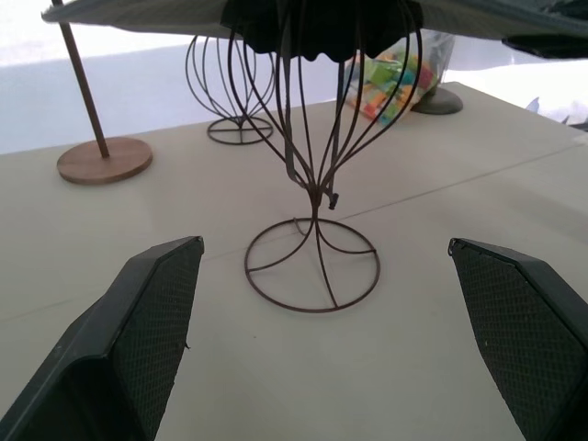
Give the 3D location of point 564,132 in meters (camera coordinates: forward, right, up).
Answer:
(0.699, 0.531, 0.177)

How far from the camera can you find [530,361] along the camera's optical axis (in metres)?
0.07

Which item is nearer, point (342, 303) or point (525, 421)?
point (525, 421)

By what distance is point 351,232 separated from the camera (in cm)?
43.2

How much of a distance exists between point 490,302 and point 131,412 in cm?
7.8

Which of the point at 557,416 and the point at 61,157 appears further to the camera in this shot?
the point at 61,157

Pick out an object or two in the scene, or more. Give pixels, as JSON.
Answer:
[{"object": "smaller round wire stand", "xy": [243, 93]}, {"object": "hat stand", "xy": [318, 164]}]

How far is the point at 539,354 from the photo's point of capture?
0.07m

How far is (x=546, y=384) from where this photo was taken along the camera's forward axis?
66 millimetres

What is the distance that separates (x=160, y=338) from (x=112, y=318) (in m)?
0.01

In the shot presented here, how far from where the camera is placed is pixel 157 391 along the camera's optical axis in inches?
2.77

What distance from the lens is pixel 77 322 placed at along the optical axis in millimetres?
65

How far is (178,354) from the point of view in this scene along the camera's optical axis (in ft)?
0.27

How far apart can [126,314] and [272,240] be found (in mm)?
362

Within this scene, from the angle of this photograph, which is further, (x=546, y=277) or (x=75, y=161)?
(x=75, y=161)

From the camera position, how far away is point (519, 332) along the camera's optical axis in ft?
0.24

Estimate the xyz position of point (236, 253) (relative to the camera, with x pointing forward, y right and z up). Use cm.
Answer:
(41.0, -6.5, -3.4)
